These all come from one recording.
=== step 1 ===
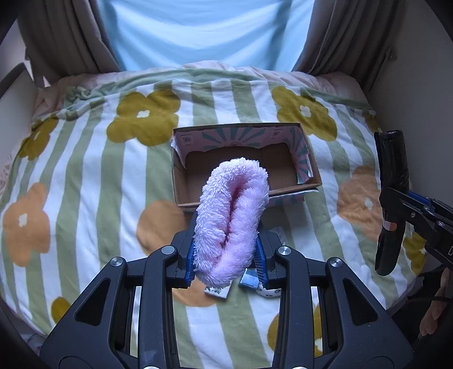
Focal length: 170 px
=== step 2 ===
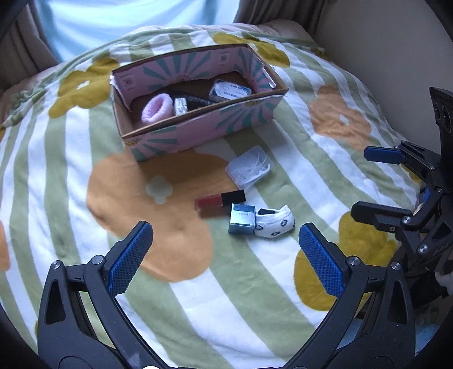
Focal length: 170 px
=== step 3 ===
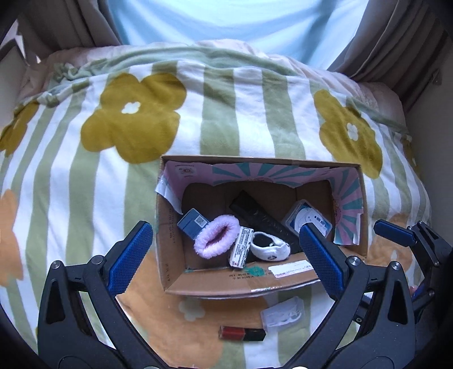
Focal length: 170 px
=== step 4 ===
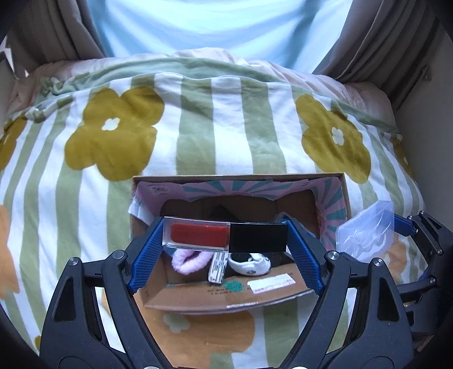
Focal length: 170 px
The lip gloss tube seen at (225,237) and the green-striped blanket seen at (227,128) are 264 mm apart.
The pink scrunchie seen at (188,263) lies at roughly 211 mm from the camera.
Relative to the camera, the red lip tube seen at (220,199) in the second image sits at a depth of 259 mm.
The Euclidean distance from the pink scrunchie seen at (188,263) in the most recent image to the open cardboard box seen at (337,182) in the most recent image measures 248 mm.
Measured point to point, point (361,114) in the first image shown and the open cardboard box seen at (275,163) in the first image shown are 644 mm apart.
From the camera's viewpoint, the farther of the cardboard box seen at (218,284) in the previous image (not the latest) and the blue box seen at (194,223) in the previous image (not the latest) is the blue box.
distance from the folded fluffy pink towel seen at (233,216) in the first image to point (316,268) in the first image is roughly 50 mm
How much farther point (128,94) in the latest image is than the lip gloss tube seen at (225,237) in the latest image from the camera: 210 mm.
